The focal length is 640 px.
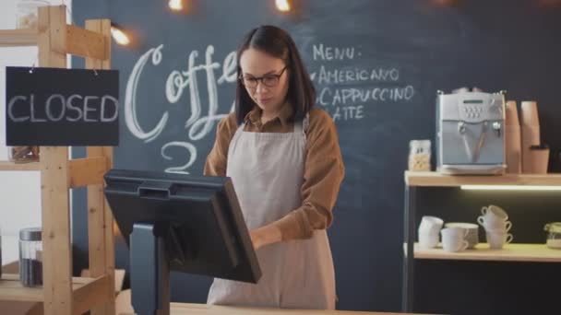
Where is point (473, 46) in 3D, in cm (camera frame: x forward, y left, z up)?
(340, -102, 59)

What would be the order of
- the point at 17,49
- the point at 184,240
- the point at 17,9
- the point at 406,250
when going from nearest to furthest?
the point at 184,240 < the point at 17,9 < the point at 406,250 < the point at 17,49

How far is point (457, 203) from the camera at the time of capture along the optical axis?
3443 millimetres

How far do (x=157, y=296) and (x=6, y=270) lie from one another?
218 cm

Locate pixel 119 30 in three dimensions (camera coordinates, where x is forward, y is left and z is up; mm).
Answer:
(3699, 925, 729)

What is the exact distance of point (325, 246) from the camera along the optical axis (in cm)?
201

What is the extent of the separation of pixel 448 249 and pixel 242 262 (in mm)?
2130

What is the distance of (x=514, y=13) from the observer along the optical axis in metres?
3.36

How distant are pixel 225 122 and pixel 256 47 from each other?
0.30 metres

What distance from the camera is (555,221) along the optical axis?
3367mm

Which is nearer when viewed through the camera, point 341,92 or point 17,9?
point 17,9

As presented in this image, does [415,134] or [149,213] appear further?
[415,134]

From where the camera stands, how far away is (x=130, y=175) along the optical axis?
3.98ft

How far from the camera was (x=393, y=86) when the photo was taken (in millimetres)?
3461

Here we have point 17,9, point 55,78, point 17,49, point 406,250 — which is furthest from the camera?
point 17,49

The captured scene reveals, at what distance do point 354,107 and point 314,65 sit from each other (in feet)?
1.05

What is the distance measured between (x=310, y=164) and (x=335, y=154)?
76 millimetres

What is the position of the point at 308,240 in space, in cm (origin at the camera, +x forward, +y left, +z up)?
(195, -9, -25)

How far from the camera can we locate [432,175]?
121 inches

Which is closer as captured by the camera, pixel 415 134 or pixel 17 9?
pixel 17 9

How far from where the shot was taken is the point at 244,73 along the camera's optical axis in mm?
1842

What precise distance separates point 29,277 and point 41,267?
0.15ft

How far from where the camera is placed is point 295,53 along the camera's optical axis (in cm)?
188
